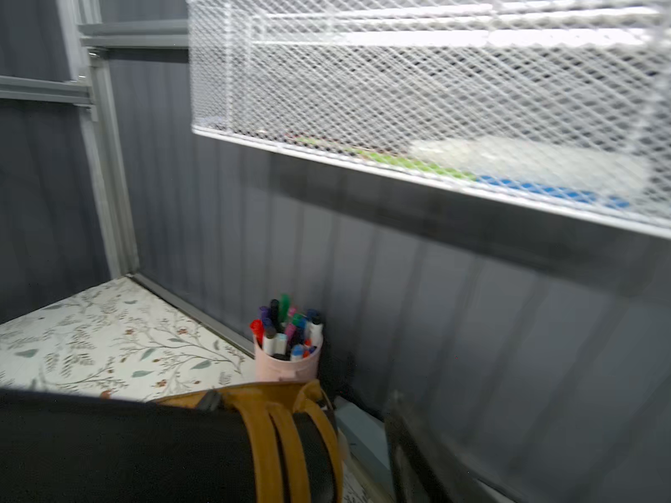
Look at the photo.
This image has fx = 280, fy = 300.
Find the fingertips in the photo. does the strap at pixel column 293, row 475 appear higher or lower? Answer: lower
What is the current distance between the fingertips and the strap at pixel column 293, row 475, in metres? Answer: 0.033 m
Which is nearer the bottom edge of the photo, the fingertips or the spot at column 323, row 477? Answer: the spot at column 323, row 477
